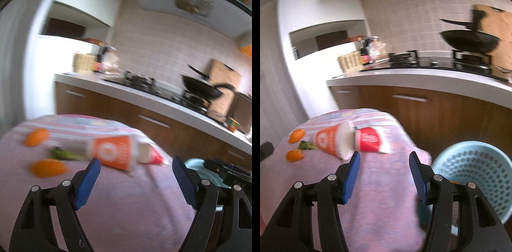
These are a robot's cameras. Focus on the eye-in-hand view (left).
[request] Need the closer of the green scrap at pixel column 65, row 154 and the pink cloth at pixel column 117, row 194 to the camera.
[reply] The pink cloth
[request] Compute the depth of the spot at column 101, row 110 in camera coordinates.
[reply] 632 mm
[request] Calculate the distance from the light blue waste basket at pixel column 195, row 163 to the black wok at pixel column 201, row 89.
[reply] 404 mm
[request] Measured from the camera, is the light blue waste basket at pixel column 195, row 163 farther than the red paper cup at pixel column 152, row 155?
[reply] Yes
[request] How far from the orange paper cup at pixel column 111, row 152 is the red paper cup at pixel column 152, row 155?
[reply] 107 mm
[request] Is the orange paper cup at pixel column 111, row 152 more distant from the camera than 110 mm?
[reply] Yes
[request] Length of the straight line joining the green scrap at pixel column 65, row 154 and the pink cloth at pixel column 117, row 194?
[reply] 155 mm
